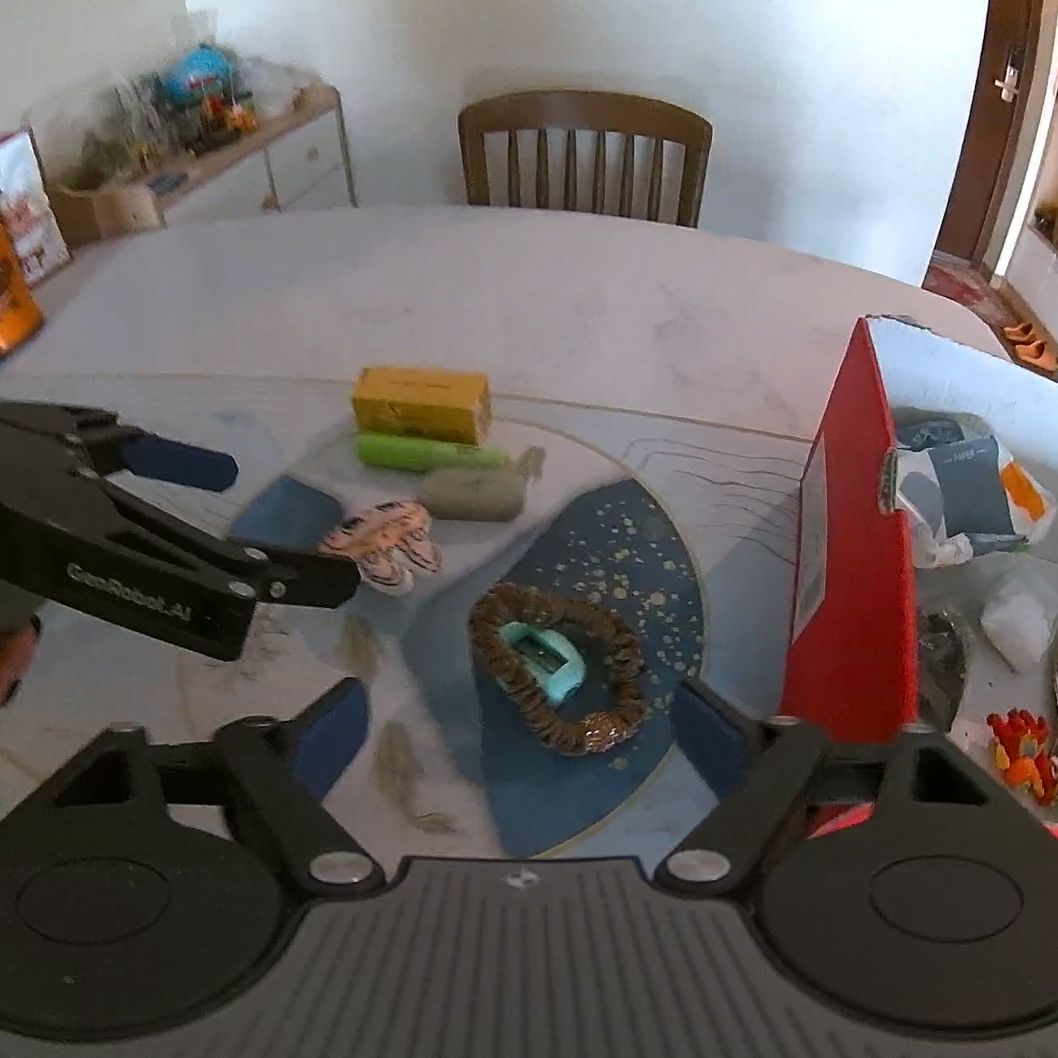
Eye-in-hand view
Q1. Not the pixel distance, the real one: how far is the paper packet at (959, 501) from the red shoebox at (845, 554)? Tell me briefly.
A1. Close to 8.1 cm.

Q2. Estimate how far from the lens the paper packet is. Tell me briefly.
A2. 21.5 cm or so.

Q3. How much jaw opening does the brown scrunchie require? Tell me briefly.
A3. Maybe 7.5 cm.

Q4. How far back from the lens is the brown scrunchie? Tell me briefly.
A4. Around 20.8 cm.

